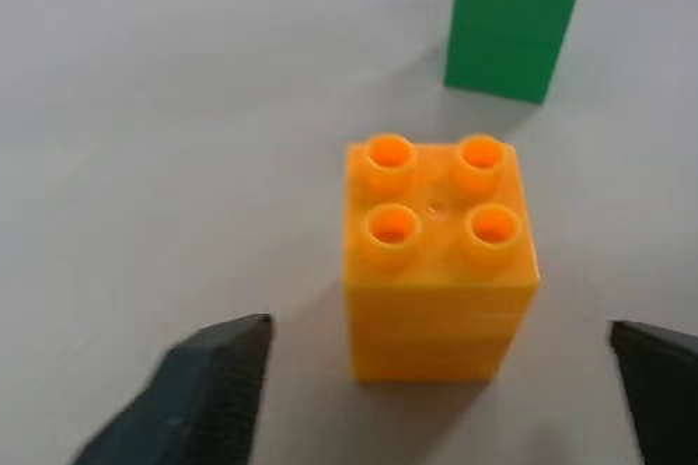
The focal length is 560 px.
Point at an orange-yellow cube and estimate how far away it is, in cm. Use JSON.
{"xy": [442, 278], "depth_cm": 8.7}
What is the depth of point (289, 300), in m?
0.122
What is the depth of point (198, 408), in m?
0.067
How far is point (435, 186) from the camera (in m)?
0.095
